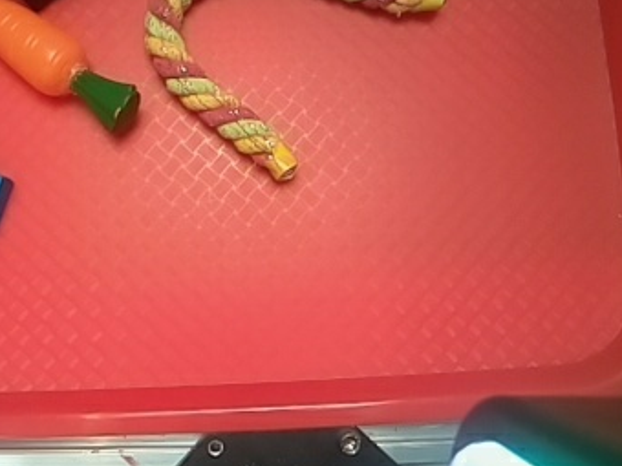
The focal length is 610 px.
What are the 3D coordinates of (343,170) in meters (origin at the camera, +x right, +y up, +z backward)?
(0.015, 0.029, -0.293)

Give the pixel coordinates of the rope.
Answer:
(167,39)

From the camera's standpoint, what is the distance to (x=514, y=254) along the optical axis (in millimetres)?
301

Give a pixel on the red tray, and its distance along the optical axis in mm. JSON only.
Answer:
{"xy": [562, 154], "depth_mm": 310}

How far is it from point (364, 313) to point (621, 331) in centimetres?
12.2

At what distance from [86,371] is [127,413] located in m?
0.029

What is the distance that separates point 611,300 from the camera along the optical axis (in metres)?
0.306

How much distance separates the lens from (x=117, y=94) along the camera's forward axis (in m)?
0.263

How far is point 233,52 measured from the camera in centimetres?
29.1

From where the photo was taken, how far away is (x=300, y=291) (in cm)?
28.4

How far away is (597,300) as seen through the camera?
0.999 feet

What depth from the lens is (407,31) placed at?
0.305m

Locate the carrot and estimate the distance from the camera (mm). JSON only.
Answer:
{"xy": [22, 48], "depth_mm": 261}

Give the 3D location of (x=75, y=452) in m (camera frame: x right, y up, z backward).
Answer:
(-0.107, -0.103, -0.265)

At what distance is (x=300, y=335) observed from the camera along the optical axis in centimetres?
28.3

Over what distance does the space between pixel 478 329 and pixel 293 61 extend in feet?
0.505

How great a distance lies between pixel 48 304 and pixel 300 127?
146 millimetres
